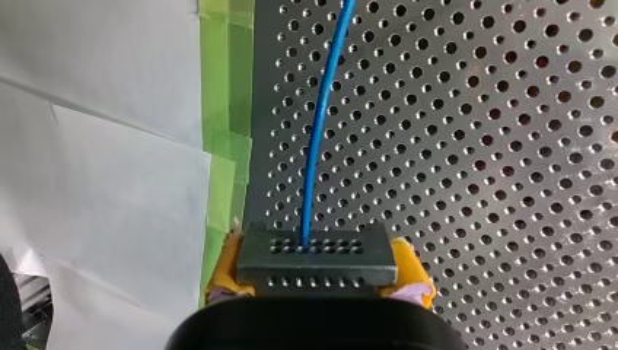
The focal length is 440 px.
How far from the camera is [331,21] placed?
33.3 cm

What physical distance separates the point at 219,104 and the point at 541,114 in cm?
25.9

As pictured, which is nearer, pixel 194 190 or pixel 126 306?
pixel 194 190

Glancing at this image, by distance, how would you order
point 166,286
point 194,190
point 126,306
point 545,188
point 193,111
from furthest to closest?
point 126,306 > point 166,286 > point 194,190 > point 193,111 > point 545,188

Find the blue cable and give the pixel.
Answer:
(321, 123)

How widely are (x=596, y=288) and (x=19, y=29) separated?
588 millimetres

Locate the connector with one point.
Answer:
(317, 253)

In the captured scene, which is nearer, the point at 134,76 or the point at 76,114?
the point at 134,76

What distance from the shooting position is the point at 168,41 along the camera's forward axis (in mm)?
389

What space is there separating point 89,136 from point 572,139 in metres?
0.447

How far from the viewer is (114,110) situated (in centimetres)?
44.4

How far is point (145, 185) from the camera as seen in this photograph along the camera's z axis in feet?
1.536

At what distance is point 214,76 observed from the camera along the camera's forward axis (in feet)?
1.261

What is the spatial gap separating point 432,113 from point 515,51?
6.8cm

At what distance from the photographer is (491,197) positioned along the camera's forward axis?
1.120 feet

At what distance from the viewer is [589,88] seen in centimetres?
29.2

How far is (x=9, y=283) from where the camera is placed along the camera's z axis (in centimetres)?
61.2

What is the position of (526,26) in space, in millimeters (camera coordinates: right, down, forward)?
(143, -106, 292)

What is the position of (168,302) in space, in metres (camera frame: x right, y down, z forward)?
(-0.170, 0.137, 0.524)
